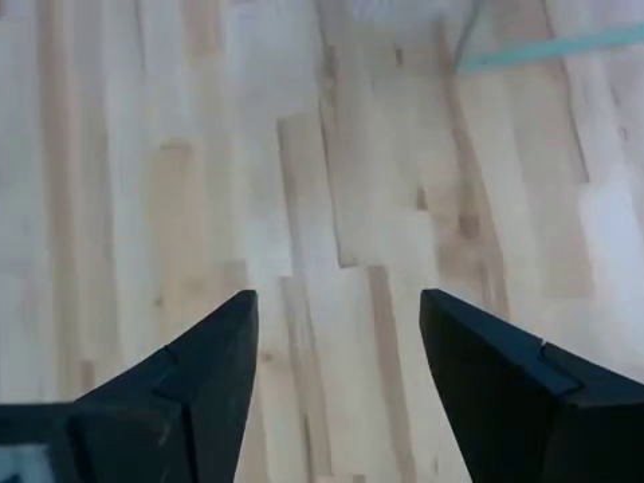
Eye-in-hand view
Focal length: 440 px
the depth at the surface at (201, 145), in mm? Return JSON.
=> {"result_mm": 433}
camera to the surface at (383, 415) distance pls
Report lengths in mm. Return JSON.
=> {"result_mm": 391}
Give me the range from the camera to the surface at (548, 144). Report lengths in mm. Return JSON.
=> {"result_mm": 402}
Depth reading at the surface at (513, 91), in mm? Return JSON.
=> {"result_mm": 410}
Estimate the real-world distance between the surface at (513, 91) and the surface at (201, 145). Report lengths in mm. Return JSON.
=> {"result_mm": 303}
From where this photo was taken, how far away is the surface at (430, 173), in mm? Return JSON.
=> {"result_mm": 410}
Looking at this photo, what's the depth of the surface at (374, 409), in mm? Return JSON.
=> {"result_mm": 392}
distance from camera to the surface at (629, 366), in mm? Return JSON.
=> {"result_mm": 378}
